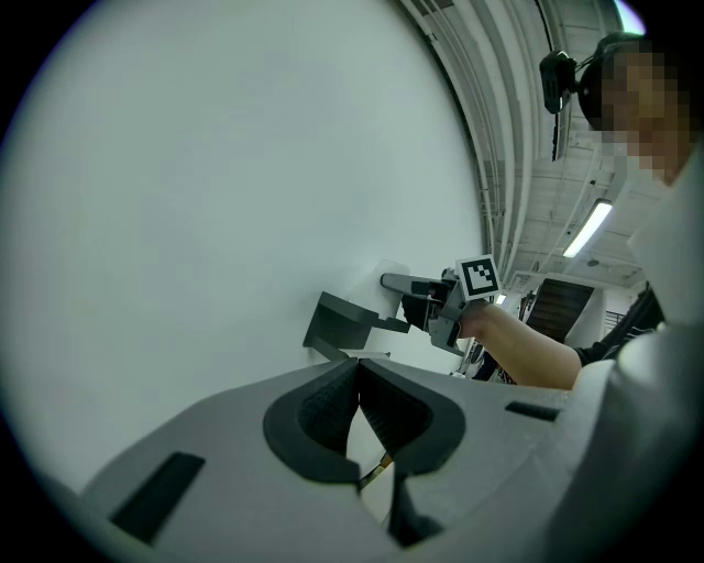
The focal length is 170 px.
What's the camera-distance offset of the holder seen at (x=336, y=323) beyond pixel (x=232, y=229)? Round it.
That's about 0.13 m.
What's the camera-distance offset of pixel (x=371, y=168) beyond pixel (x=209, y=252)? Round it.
That's about 0.15 m.
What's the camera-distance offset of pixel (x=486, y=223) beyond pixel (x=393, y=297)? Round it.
That's about 1.58 m.
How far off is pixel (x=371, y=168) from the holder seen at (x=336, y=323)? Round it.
Estimated: 0.31 m.
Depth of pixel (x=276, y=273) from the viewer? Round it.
It's 0.21 m away.
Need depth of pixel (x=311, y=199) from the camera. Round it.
Close to 0.22 m.
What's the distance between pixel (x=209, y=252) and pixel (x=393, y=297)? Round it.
Just about 0.27 m.
